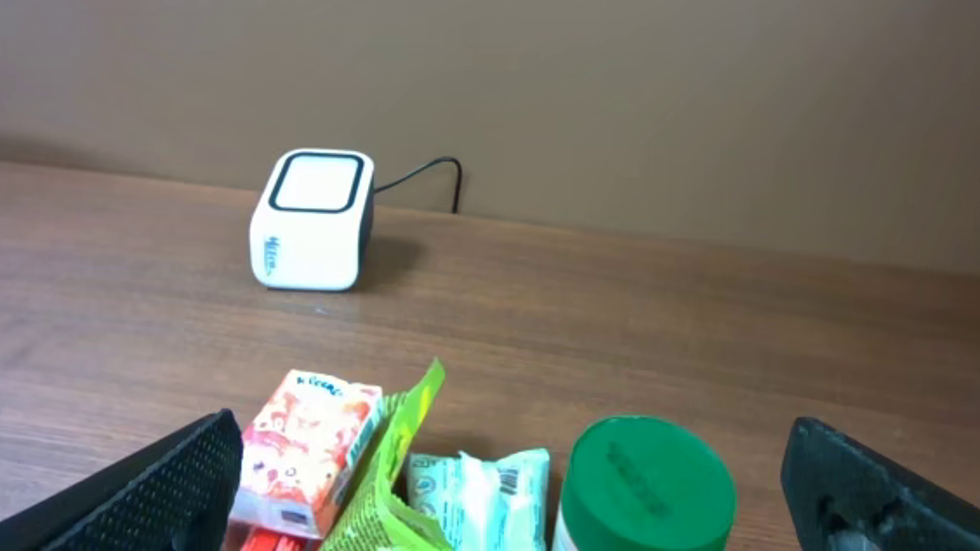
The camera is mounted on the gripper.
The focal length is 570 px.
Along the approach vector, what's the offset from the TCP to the green snack bag near (381, 524)?
1: 5.4 cm 2: 8.0 cm 3: 3.7 cm 4: 11.7 cm
Answer:
2: 8.0 cm
which direction should the robot hand go, and how much, to face the green snack bag near (381, 524) straight on
1: 5.1 cm to the left / 12.1 cm up 2: 5.1 cm to the right / 12.1 cm down 3: 5.1 cm to the left / 12.1 cm down 4: 5.1 cm to the right / 12.1 cm up
Answer:
3: 5.1 cm to the left / 12.1 cm down
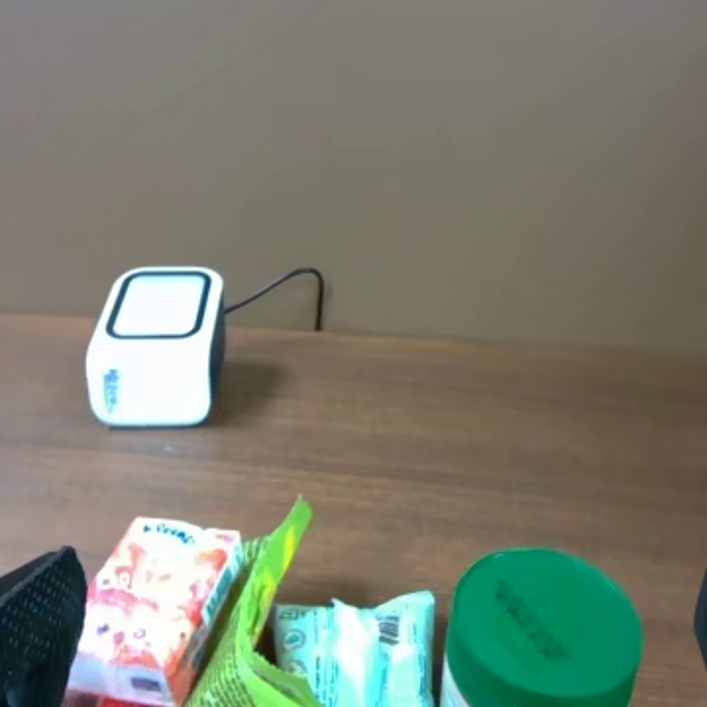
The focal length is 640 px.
Along the approach vector, what's the offset from the TCP to the green snack bag near (242, 674)?
1: 16.5 cm 2: 8.2 cm 3: 33.5 cm
Answer:
2: 8.2 cm
which direction should the robot hand go, and how much, to face the green snack bag near (242, 674) straight on
1: 5.2 cm to the right / 12.3 cm up 2: 5.2 cm to the left / 12.3 cm up 3: 5.2 cm to the left / 12.3 cm down 4: 5.2 cm to the right / 12.3 cm down
Answer:
3: 5.2 cm to the left / 12.3 cm down
